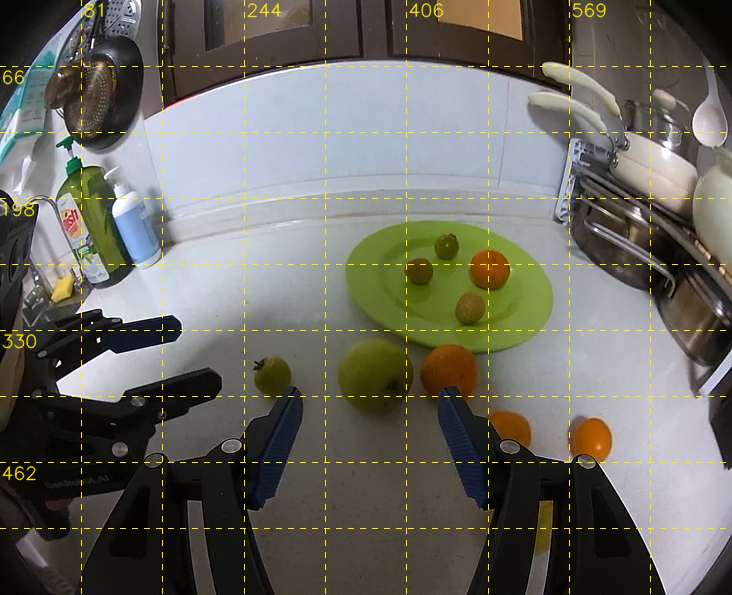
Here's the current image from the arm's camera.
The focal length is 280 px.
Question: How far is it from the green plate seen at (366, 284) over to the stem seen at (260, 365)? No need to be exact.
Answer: Close to 128 mm.

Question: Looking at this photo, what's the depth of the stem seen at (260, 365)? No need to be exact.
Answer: Depth: 194 mm.

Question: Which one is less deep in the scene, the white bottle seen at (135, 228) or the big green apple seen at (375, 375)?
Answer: Looks like the big green apple.

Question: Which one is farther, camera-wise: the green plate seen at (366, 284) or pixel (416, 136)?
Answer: Pixel (416, 136) is further away.

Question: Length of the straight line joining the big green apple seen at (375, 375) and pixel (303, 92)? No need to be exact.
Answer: It's about 385 mm.

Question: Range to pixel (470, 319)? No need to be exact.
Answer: That's 231 mm.

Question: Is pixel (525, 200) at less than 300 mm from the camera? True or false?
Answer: false

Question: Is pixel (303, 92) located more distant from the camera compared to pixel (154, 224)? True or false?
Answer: false

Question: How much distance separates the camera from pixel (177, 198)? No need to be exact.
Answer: The camera is 382 mm from pixel (177, 198).

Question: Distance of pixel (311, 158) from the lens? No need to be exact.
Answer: Looks like 370 mm.

